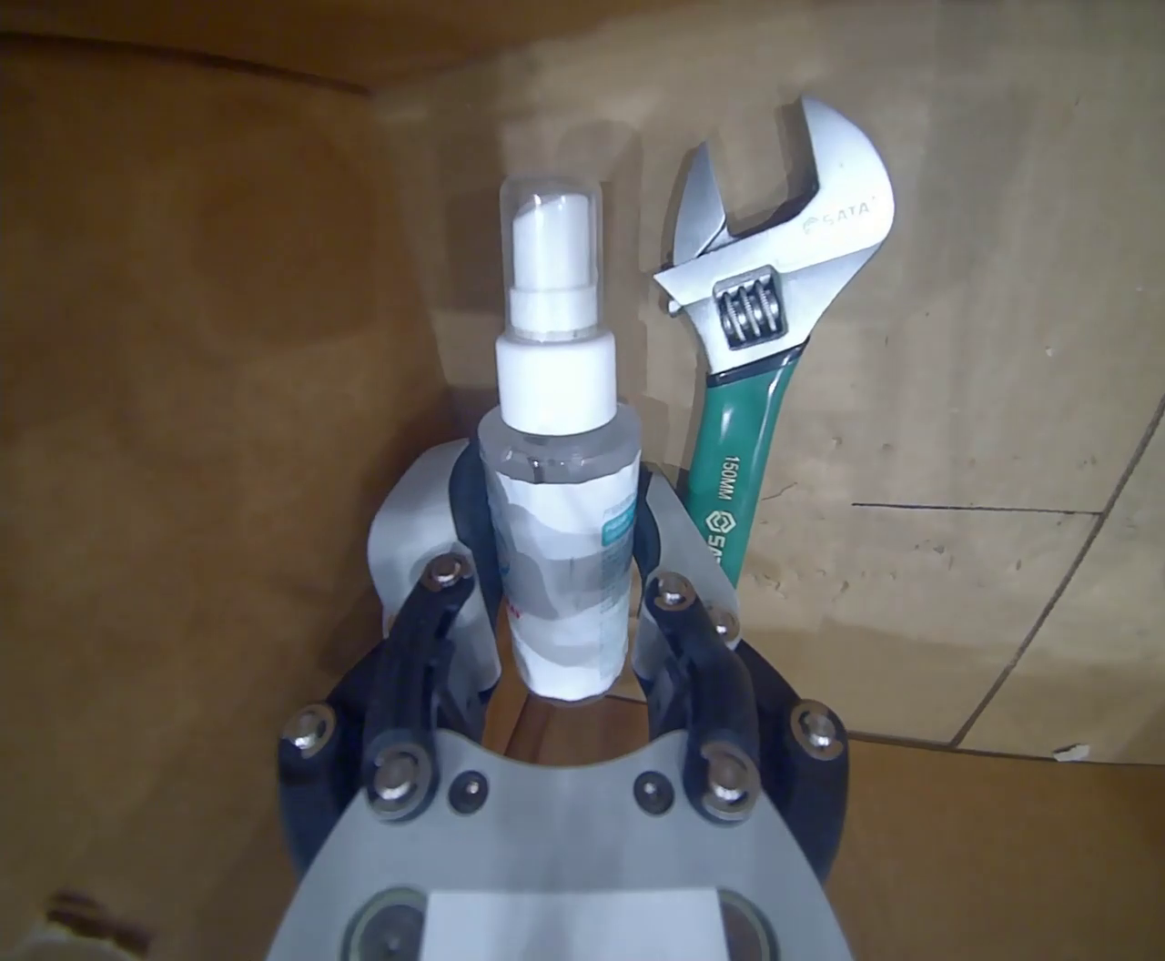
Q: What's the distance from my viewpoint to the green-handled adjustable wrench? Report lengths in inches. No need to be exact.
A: 4 inches
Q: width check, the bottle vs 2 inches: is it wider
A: nope
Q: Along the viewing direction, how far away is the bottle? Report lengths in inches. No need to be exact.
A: 4 inches
